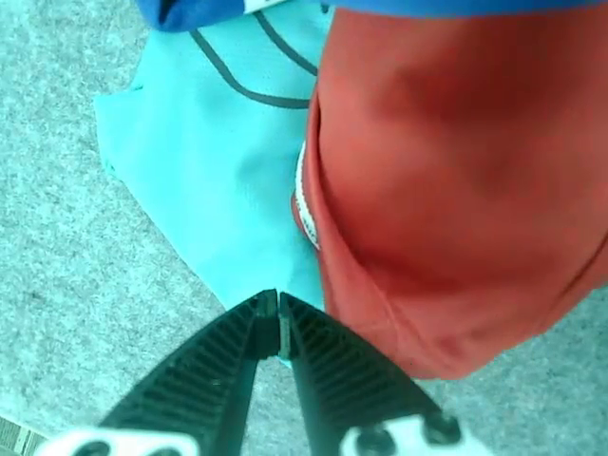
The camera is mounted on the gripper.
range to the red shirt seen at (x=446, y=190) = 4 inches
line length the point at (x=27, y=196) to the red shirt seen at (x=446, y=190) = 7 inches
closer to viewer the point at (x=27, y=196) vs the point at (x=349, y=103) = the point at (x=349, y=103)
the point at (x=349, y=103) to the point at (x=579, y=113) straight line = 2 inches
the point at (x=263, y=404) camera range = 8 inches
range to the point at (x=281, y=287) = 6 inches
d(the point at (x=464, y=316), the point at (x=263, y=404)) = 5 inches
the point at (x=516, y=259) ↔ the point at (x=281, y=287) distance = 3 inches
